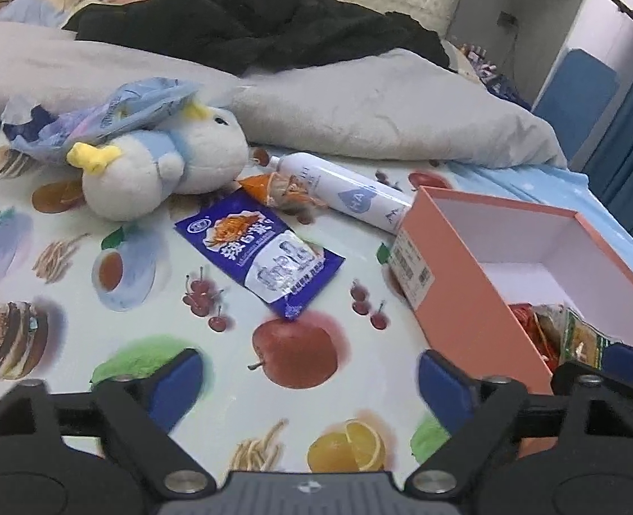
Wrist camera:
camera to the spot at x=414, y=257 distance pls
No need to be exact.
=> 483 millimetres.
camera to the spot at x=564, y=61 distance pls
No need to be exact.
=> 1648 millimetres.
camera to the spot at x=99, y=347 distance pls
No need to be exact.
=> 334 millimetres.
